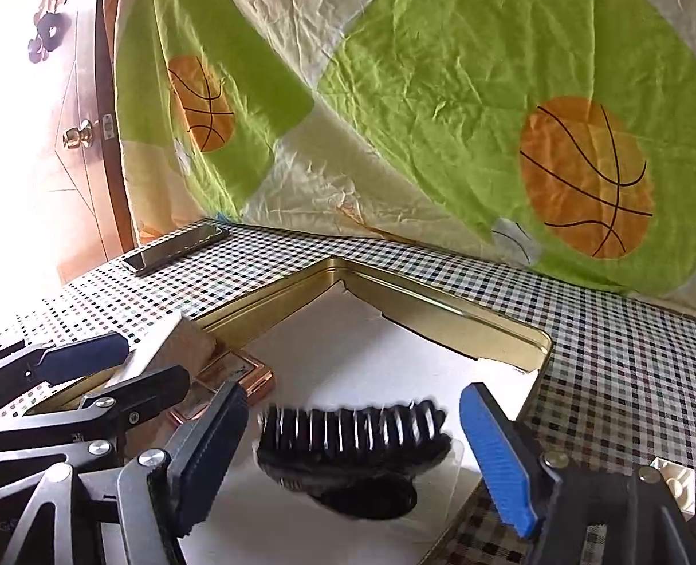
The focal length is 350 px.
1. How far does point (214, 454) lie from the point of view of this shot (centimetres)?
7.7 cm
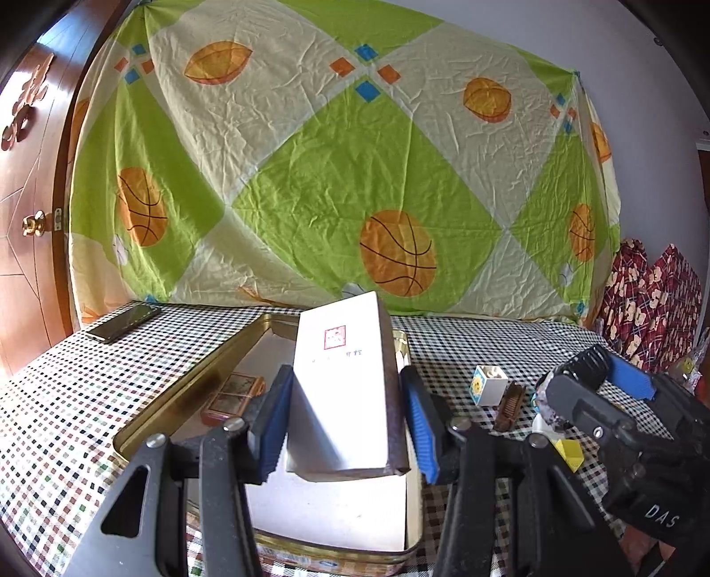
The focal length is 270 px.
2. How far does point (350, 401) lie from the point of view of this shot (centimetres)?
9.4 cm
